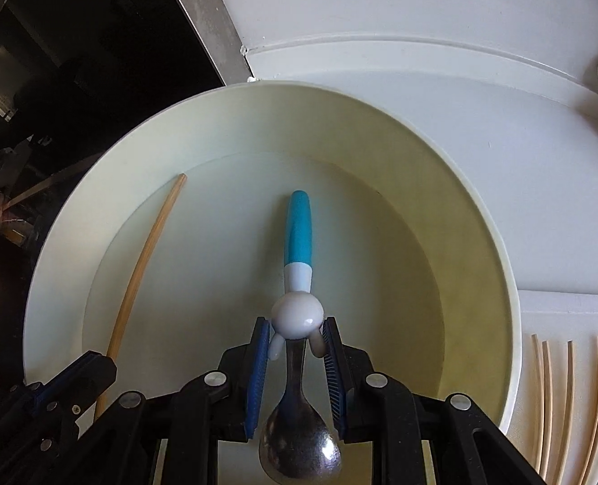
Operator: I want to know how far the white counter @ (x=384, y=61) is from the camera. Answer in meters. Roughly is fine.
Robot: Around 0.25 m.
Operator: Quick one: depth of the spoon @ (x=299, y=443), in meters? Roughly is fine.
Robot: It's about 0.08 m away.
Operator: How far does the surface at (x=119, y=157) lie from the point of view of this shot, in meters? Roughly is fine.
Robot: The depth is 0.17 m.
Operator: How much greater is the camera distance to the surface at (x=248, y=182) than to the surface at (x=143, y=406), in meters? Roughly is fine.
Robot: It's 0.13 m farther away.
Operator: How much larger is the depth of the surface at (x=370, y=285) than that of the surface at (x=342, y=361), in meters? Roughly is fine.
Robot: The gap is 0.06 m.
Operator: Hey, which is nearer the camera, the surface at (x=406, y=141) or the surface at (x=143, y=149)?
Robot: Pretty sure it's the surface at (x=406, y=141).
Operator: How much is the distance from the white counter @ (x=384, y=61) to the surface at (x=248, y=182), in meters? Roughly is fine.
Robot: About 0.21 m, straight-line.
